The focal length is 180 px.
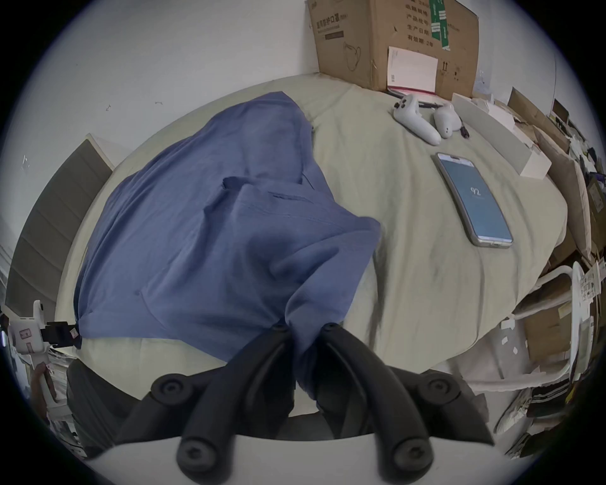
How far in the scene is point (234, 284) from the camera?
132 mm

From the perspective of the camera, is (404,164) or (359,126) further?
(359,126)

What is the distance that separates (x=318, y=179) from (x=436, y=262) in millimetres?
141

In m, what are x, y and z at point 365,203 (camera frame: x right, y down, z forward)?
(0.059, -0.037, 0.161)

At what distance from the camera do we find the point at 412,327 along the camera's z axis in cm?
10.2

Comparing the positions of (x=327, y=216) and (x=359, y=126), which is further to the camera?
(x=359, y=126)

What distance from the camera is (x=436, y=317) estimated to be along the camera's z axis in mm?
102

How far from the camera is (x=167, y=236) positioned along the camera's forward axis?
0.591ft

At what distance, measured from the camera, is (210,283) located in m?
0.138

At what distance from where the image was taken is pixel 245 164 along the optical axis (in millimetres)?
217

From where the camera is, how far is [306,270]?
12.7cm

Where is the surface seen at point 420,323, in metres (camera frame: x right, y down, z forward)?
(0.085, 0.058, 0.103)

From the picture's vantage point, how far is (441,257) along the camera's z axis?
12.4cm

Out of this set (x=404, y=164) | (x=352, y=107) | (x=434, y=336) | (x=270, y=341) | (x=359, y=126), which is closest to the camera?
(x=270, y=341)

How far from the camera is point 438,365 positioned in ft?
0.280

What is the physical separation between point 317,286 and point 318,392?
0.220ft

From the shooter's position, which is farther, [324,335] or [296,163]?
[296,163]

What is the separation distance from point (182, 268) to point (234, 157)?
6.99 inches

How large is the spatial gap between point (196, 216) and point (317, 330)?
0.599 ft

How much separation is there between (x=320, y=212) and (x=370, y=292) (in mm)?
76

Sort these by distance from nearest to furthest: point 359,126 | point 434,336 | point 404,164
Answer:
1. point 434,336
2. point 404,164
3. point 359,126

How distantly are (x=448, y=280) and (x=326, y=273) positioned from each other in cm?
10.5

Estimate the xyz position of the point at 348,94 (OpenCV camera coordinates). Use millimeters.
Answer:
(119, -387, 353)
